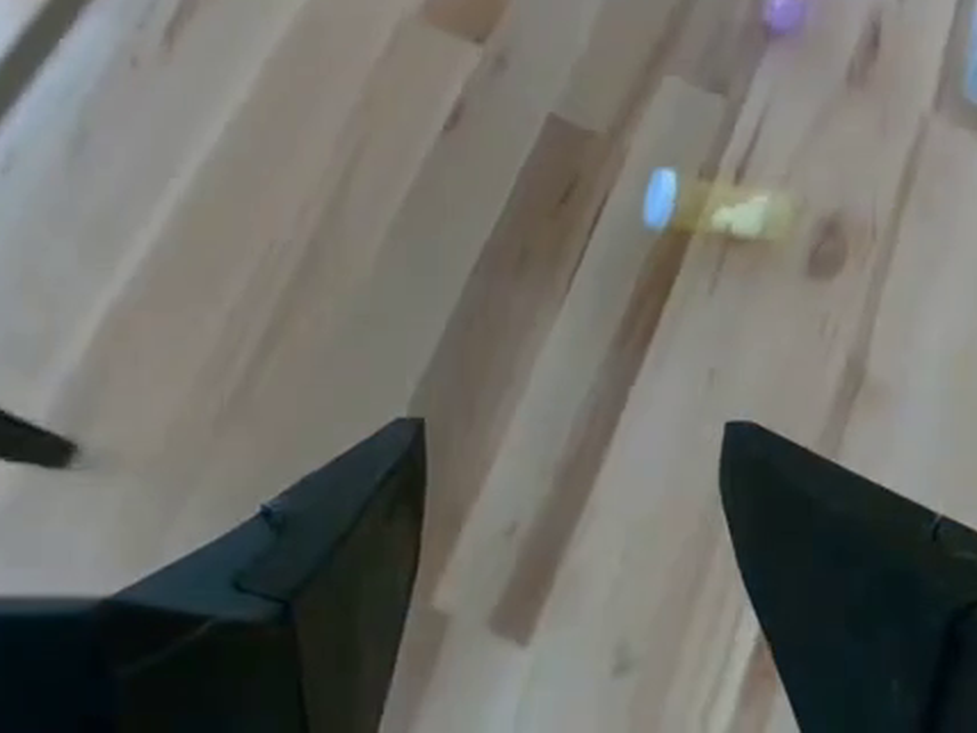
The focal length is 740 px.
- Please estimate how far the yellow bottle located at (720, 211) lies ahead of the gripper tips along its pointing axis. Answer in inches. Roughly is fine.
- Approximately 11 inches
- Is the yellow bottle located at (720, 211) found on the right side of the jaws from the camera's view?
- Yes
